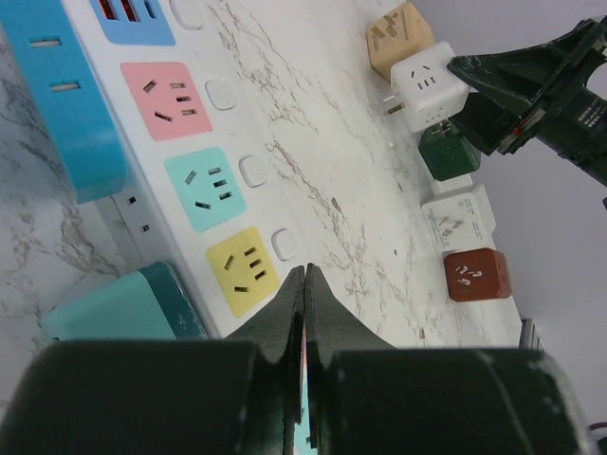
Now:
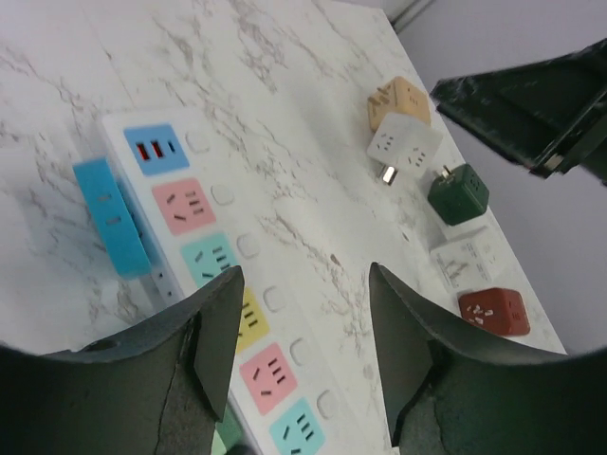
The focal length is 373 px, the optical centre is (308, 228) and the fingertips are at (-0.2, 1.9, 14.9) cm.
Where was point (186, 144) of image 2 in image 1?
[170, 11]
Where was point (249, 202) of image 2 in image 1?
[253, 114]
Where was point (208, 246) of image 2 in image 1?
[202, 165]
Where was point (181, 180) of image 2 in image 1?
[164, 62]
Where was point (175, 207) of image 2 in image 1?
[157, 99]
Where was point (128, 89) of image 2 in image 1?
out of view
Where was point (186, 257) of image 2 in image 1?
[173, 175]
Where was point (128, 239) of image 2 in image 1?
[96, 126]
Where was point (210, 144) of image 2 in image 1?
[203, 21]
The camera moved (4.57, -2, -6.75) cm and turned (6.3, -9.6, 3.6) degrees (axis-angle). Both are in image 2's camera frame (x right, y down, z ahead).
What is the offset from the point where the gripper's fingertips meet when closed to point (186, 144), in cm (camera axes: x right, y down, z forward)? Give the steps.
Match in image 1: (170, 11)
Lens distortion: small
Without the rotation = (170, 11) rotated by (-6.3, 9.6, -3.6) degrees = (232, 77)
Parallax in y = 77 - 144 = -67 px
Pixels from centre = 77 - 228 = -151 px
Depth = (focal length * move down - pixels from centre * move ahead) / parallax = (373 * (-2) - (-151) * (-6.75)) / (-67) = (-746 - 1019.25) / (-67) = -1765.25 / (-67) = 26.3 cm
Right of the camera = (x - centre x) * depth / focal length = (186 - 308) * 26.3 / 373 = -8.6 cm
Down from the camera = (y - centre y) * depth / focal length = (144 - 228) * 26.3 / 373 = -5.9 cm
From the fingertips = (right, down, depth) - fingertips = (-8.6, -5.9, 26.3) - (-0.2, 1.9, 14.9) = (-8.4, -7.8, 11.4) cm
If I closed now, would that point be between the fingertips? no
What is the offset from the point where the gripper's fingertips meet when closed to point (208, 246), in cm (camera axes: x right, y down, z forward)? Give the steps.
Match in image 1: (202, 165)
Lens distortion: small
Without the rotation = (202, 165) rotated by (-6.3, 9.6, -3.6) degrees = (266, 213)
Parallax in x = 266 - 208 = 58 px
Pixels from centre = 266 - 308 = -42 px
Depth = (focal length * move right - pixels from centre * move ahead) / parallax = (373 * 4.57 - (-42) * (-6.75)) / 58 = (1704.61 - 283.5) / 58 = 1421.11 / 58 = 24.5 cm
Right of the camera = (x - centre x) * depth / focal length = (208 - 308) * 24.5 / 373 = -6.6 cm
Down from the camera = (y - centre y) * depth / focal length = (246 - 228) * 24.5 / 373 = 1.2 cm
From the fingertips = (right, down, depth) - fingertips = (-6.6, 1.2, 24.5) - (-0.2, 1.9, 14.9) = (-6.4, -0.7, 9.6) cm
If I closed now, would that point be between the fingertips? no
